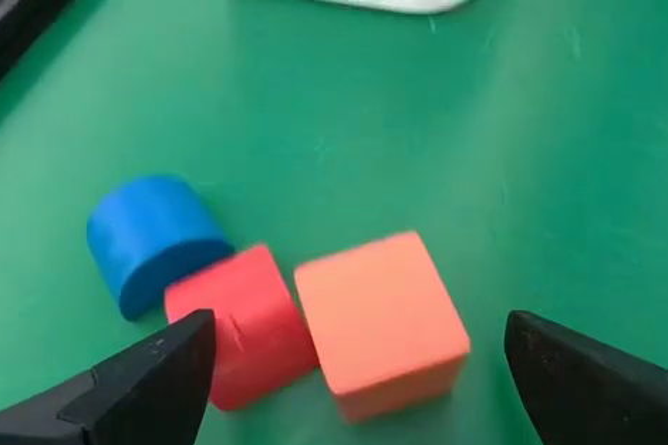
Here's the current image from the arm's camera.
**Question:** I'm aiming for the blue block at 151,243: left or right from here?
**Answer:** Left

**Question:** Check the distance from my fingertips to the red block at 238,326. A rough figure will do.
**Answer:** 1 inch

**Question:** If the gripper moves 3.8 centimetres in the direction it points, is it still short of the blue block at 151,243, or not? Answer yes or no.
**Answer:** No

